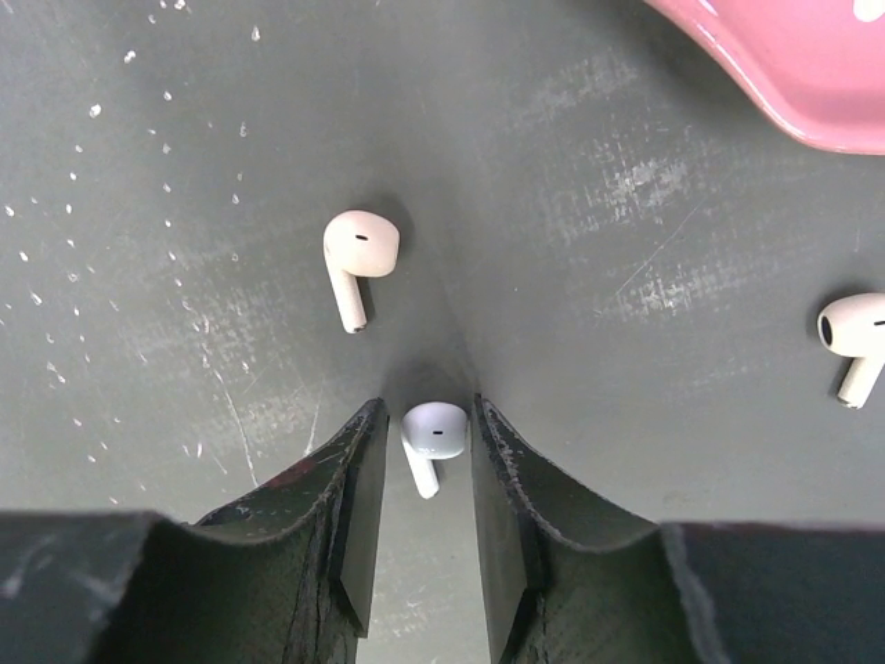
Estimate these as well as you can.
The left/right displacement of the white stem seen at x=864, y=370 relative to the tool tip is 0.11 metres right.
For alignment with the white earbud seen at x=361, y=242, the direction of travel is left.
